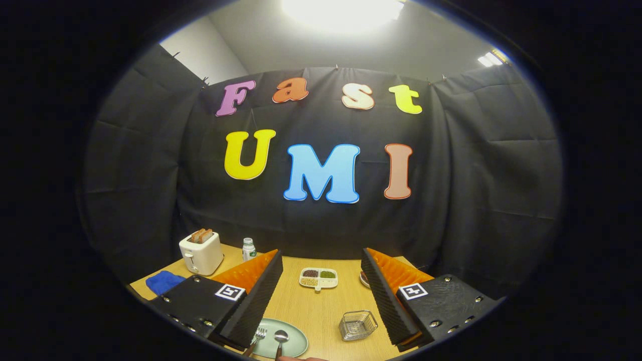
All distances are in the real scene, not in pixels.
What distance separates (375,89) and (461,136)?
0.544 meters

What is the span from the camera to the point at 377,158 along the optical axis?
0.725 meters

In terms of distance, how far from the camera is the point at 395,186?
72.5 centimetres

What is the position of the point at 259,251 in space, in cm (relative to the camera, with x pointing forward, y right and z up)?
(76.9, -35.4, -39.8)

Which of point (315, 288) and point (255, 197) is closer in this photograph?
point (315, 288)

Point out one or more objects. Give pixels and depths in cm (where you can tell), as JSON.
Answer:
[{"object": "white toaster", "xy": [201, 252], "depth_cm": 44.2}, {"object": "pale green plate", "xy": [296, 342]}, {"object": "metal fork", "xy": [259, 335]}, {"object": "small wire cutlery holder", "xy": [357, 325]}, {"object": "small bottle", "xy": [249, 249], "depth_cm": 55.1}, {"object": "blue cloth", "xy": [164, 282]}]

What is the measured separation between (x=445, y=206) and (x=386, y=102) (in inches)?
26.95

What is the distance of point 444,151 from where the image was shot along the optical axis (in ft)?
2.195

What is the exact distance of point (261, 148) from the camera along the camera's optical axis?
0.741 meters

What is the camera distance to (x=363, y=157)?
72.7 centimetres

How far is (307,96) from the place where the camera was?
28.44 inches

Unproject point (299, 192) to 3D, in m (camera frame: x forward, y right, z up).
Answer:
(0.741, -0.118, -0.029)

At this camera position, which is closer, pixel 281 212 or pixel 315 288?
pixel 315 288

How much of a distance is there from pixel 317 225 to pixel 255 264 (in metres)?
0.652

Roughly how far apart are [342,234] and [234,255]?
57.4 centimetres

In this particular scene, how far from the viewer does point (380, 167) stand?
72.6 cm

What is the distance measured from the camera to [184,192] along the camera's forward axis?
765 mm
